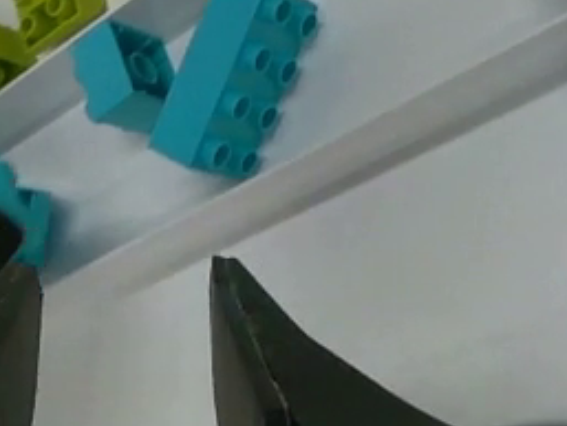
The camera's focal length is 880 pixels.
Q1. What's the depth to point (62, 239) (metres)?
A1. 0.335

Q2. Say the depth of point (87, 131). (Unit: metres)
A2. 0.335

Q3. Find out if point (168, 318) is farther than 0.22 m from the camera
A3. Yes.

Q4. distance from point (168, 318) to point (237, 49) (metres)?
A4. 0.100

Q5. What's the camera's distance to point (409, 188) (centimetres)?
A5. 26.5

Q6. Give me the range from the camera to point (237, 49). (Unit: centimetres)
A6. 26.3

